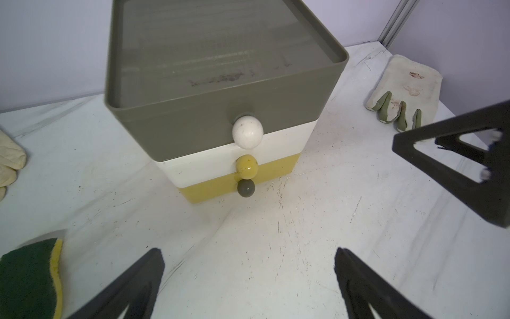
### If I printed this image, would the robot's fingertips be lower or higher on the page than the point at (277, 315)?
The robot's fingertips are higher in the image.

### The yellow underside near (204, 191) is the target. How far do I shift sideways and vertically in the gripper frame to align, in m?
It's 0.070 m left and 0.079 m down in the gripper's frame.

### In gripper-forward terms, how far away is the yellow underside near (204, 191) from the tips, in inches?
Close to 6.3 in.

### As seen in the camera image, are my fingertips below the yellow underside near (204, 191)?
Yes.

